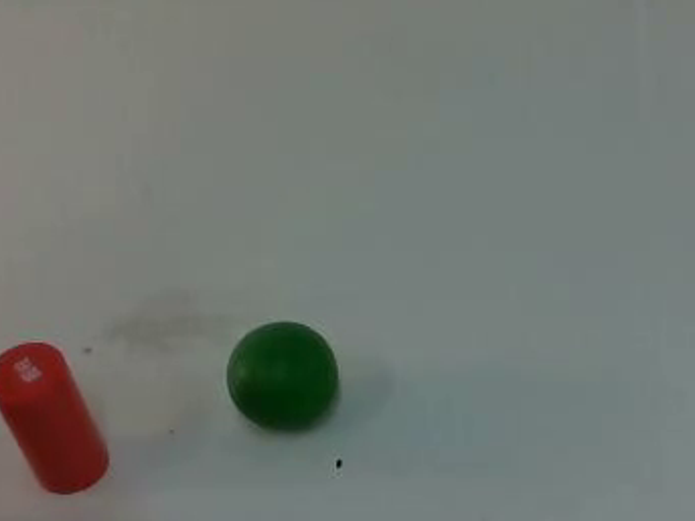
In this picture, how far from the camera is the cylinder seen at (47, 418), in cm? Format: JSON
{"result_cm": 45.5}
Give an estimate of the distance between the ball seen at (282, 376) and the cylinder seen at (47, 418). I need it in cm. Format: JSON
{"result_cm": 8.8}
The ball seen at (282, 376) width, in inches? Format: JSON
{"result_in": 1.8}
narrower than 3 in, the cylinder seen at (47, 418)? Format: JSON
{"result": true}
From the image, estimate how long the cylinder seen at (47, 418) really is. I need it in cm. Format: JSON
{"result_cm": 6.5}
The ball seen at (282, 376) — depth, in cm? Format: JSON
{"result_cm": 48.0}
